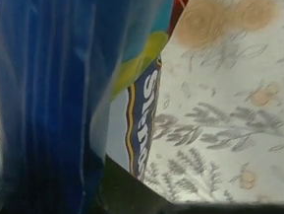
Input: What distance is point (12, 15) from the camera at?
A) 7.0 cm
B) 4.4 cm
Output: A
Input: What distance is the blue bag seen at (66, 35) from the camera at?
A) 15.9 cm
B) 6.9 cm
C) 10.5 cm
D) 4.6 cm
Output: B
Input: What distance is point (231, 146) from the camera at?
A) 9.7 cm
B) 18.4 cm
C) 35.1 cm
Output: C
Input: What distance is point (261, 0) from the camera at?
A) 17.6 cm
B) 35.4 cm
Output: B
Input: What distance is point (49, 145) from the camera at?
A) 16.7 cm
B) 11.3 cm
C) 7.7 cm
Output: C
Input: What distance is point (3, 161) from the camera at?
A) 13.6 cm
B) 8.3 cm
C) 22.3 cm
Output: B
